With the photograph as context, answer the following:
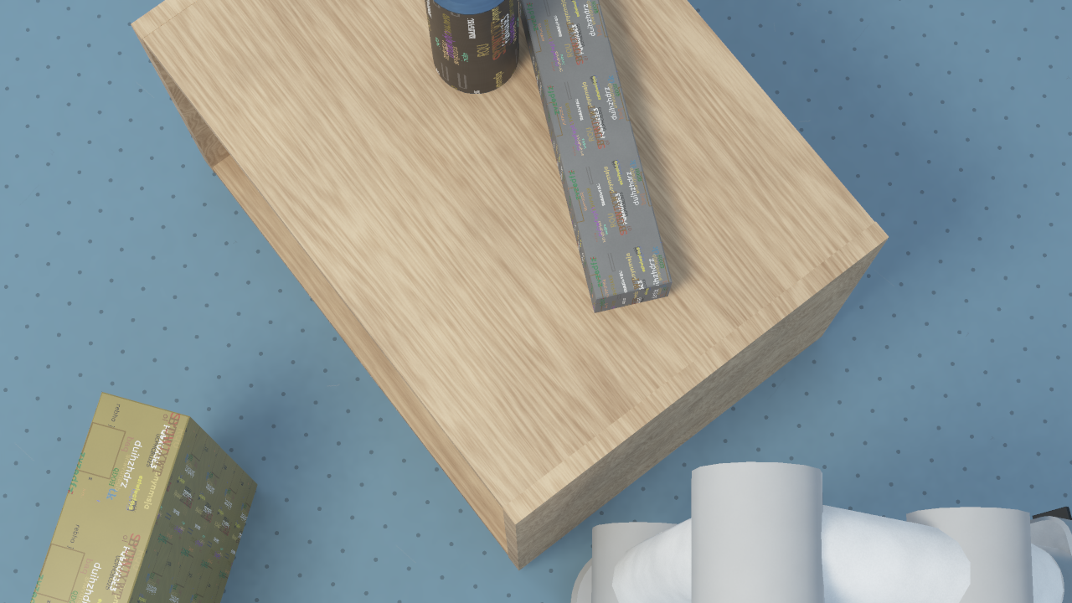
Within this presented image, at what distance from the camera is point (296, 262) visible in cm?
139.4

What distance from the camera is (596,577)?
116.3cm

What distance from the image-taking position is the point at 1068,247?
4.628 ft

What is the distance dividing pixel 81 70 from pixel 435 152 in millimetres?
424

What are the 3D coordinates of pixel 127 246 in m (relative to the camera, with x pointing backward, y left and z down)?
(-1.410, 0.306, -0.041)

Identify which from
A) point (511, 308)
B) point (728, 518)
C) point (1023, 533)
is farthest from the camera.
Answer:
point (511, 308)

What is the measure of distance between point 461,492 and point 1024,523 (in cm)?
48.3

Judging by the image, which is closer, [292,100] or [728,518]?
[728,518]

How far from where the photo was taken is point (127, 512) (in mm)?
1083

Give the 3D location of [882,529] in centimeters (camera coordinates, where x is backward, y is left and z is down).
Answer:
(-95.2, -17.5, 11.5)

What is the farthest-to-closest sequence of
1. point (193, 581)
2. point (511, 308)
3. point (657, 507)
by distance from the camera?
1. point (657, 507)
2. point (193, 581)
3. point (511, 308)

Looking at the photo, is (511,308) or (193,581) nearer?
(511,308)

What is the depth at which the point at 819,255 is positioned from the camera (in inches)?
44.42

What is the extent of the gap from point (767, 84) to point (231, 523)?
52.1cm

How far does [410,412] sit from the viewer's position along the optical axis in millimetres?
1368

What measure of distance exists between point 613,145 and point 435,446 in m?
0.343

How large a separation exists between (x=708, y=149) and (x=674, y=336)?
0.389 ft

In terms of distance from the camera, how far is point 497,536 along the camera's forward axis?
1346 mm

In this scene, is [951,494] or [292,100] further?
[951,494]

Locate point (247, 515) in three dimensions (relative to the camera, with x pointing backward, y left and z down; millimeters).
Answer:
(-1359, 208, 155)

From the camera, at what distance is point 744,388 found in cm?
133.2

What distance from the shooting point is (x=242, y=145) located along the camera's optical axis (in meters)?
1.144

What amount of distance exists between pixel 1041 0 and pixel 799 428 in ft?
1.280
